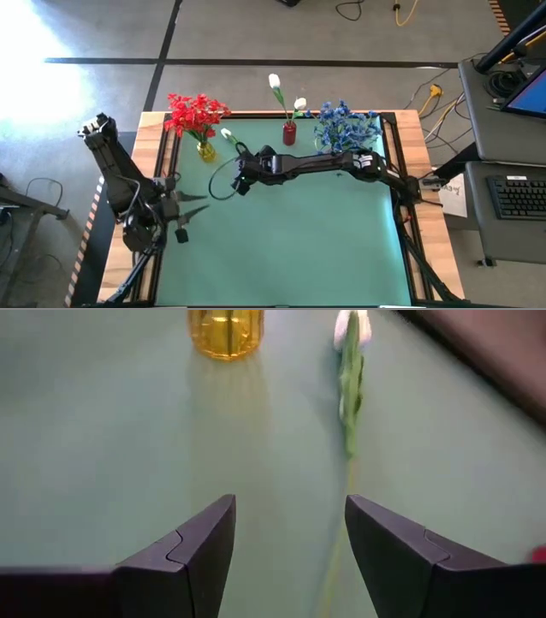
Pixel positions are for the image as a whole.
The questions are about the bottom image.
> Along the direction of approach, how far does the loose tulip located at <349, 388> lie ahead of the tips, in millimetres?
147mm.
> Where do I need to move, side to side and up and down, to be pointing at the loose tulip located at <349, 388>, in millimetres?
55mm to the right; 31mm up.
